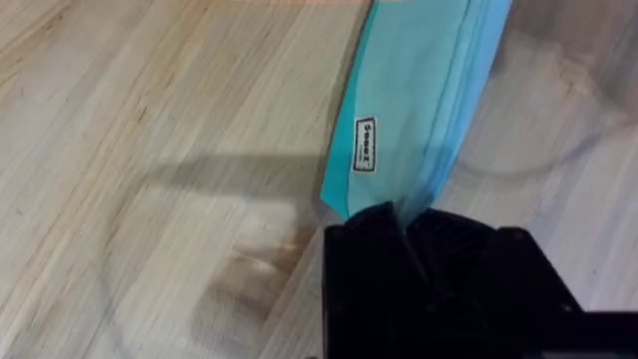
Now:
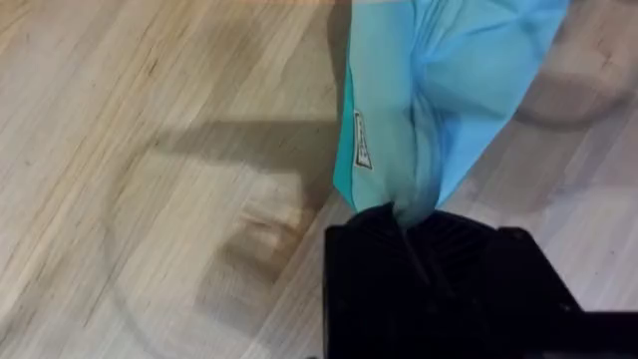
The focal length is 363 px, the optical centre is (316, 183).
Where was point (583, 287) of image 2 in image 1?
hidden
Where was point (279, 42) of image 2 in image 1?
[262, 86]
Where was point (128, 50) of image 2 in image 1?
[117, 100]
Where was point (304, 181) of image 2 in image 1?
[292, 216]
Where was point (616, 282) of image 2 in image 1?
[601, 301]
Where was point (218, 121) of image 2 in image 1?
[206, 163]
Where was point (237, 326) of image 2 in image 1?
out of view
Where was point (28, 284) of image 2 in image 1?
[18, 334]
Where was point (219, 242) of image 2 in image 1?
[210, 282]
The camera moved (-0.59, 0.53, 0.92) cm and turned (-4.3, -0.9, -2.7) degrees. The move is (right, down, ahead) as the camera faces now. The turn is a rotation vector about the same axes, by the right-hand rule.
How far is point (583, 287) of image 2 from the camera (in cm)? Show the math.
Same point in image 1: hidden, so can't triangulate
Depth: about 27.2 cm
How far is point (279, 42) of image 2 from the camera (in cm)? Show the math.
Same point in image 1: (262, 86)
Lens distortion: small
Without the rotation = (262, 86) rotated by (4.3, 0.9, 2.7) degrees = (272, 54)
Parallax in y = 54 - 42 = 12 px
Pixels from centre = 54 - 183 = -129 px
Depth = (focal length * move down - pixels from centre * move ahead) / parallax = (363 * 0.53 - (-129) * 0.92) / 12 = (192.39 - (-118.68)) / 12 = 311.07 / 12 = 25.9 cm
